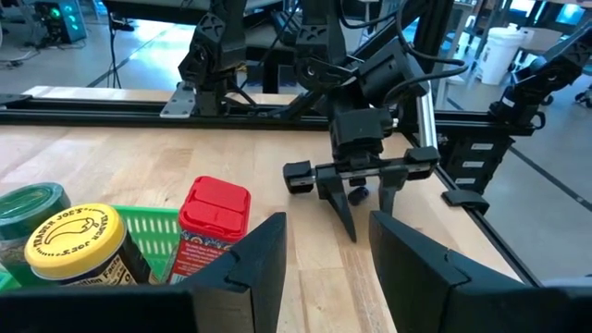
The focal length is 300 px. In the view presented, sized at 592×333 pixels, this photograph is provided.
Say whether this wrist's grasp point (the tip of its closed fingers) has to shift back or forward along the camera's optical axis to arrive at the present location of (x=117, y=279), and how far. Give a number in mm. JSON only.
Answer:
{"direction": "forward", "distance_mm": 74}

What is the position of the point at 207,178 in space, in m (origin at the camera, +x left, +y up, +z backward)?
(0.074, -0.007, -0.243)

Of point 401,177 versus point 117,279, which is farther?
point 401,177

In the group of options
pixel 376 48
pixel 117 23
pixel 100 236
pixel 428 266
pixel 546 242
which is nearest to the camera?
pixel 428 266

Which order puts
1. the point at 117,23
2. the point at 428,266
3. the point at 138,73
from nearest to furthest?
the point at 428,266
the point at 117,23
the point at 138,73

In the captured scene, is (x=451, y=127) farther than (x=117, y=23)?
No

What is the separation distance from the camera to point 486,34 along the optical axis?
138.21 inches

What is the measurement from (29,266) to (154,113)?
36.7 cm

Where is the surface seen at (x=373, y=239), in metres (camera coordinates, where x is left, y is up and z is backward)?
(-0.025, -0.023, -0.101)

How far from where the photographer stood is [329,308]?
26.5 centimetres

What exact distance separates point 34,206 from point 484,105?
3377 millimetres

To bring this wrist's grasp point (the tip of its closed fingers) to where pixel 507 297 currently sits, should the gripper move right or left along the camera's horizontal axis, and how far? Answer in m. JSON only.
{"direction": "right", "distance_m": 0.021}

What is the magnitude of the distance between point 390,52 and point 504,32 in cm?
382.1

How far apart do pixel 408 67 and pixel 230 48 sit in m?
0.271

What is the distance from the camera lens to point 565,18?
3.382 meters

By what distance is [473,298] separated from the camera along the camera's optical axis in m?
0.052

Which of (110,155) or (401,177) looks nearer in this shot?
(401,177)

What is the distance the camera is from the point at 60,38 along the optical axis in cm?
381.8

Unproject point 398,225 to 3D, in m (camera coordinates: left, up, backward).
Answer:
(-0.031, -0.017, -0.092)

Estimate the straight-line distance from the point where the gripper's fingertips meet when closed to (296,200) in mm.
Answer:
275

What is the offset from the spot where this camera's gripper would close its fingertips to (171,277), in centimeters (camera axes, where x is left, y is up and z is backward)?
(10.0, -5.7, -10.1)

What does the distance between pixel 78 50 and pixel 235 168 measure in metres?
4.360

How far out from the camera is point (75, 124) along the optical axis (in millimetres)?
495

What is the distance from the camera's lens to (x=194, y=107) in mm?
534

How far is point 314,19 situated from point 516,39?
387.8 centimetres

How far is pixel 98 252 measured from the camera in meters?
0.167

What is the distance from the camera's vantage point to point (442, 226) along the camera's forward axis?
36.3 centimetres
